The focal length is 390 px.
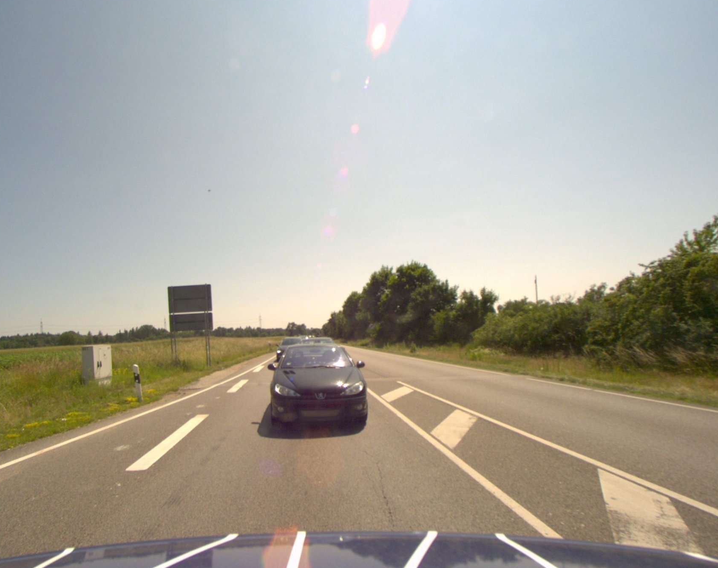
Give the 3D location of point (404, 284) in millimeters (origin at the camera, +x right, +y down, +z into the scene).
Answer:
(5202, 234, 49085)

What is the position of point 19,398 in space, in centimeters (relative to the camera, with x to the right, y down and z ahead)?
(-941, 306, 914)

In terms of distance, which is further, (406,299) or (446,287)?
(406,299)

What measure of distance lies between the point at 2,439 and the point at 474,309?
101 ft

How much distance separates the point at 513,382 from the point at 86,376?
13519mm

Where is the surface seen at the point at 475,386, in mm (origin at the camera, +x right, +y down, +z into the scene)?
(3362, 3070, 11760)

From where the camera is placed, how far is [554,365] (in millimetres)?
18114

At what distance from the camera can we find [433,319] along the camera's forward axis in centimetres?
3768

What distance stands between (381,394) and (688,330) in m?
11.1

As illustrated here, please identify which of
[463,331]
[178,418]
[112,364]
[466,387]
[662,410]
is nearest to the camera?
[178,418]

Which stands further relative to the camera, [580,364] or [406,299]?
[406,299]

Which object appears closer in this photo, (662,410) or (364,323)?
(662,410)

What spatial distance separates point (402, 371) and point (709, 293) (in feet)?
35.1

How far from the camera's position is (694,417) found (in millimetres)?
7745

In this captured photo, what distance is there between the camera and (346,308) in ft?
258

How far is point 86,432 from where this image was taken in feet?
20.8

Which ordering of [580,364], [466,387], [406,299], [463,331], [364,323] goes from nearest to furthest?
1. [466,387]
2. [580,364]
3. [463,331]
4. [406,299]
5. [364,323]

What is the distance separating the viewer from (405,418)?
734 centimetres

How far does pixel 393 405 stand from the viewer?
876cm

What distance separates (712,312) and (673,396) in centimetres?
599

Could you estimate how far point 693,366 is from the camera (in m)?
13.9

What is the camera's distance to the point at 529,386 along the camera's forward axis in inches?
458

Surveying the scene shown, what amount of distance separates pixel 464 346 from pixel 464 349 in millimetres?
2600
